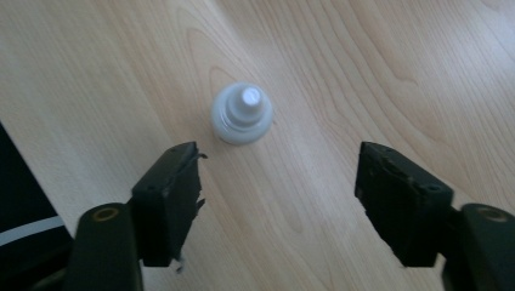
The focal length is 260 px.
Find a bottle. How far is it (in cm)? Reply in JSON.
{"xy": [242, 112], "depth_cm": 10.2}
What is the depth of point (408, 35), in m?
0.198
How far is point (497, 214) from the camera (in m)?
0.064
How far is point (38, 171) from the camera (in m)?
0.159
